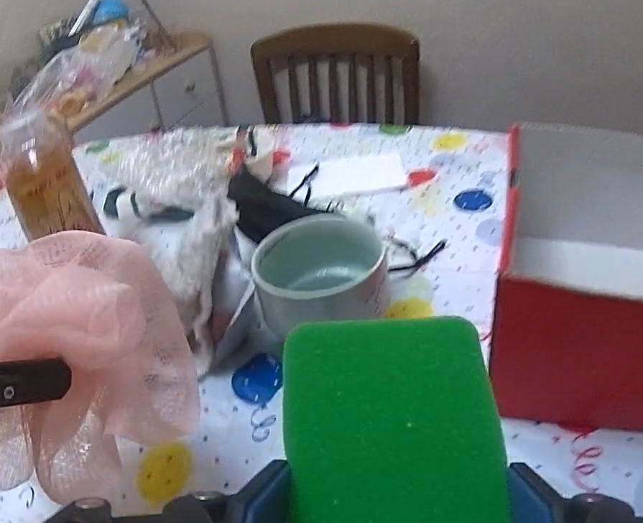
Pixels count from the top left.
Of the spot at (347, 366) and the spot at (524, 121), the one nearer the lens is the spot at (347, 366).
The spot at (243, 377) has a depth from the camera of 364 mm.
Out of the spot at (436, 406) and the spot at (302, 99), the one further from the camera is the spot at (302, 99).
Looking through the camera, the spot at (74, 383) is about 217 mm away.
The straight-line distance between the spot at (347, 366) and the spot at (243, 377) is 218 mm.
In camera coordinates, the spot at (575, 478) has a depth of 261 mm.
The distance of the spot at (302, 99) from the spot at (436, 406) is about 1364 mm.
